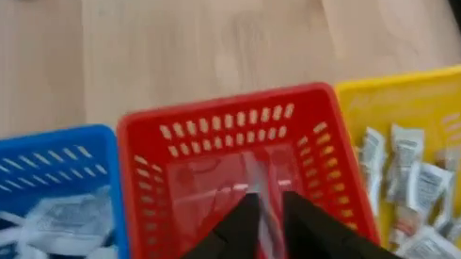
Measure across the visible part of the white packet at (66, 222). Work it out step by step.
Physical span ≈ 3.4 cm
Endpoints: (62, 197), (73, 256)
Span in the image = √((73 - 62)² + (256 - 197)²) = 60 px
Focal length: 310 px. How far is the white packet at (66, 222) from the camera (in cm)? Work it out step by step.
Distance from the camera = focal length × physical span / span in the image = 310 × 3.4 / 60 = 17.6 cm
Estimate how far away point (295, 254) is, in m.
0.086
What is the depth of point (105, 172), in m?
0.184
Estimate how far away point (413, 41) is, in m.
0.244
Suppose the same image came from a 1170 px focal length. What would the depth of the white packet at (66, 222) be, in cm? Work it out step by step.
Distance from the camera = focal length × physical span / span in the image = 1170 × 3.4 / 60 = 66.3 cm
